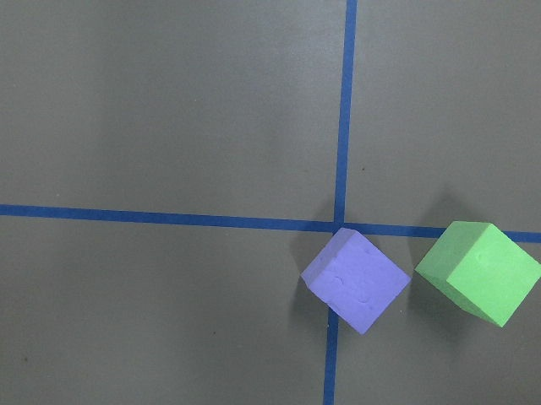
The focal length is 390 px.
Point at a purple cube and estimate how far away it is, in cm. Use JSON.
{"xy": [356, 278], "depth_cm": 30.9}
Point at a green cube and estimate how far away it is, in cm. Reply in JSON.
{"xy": [478, 272], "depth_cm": 31.1}
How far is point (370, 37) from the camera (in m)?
0.372
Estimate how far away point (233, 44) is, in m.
0.367
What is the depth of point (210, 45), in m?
0.366
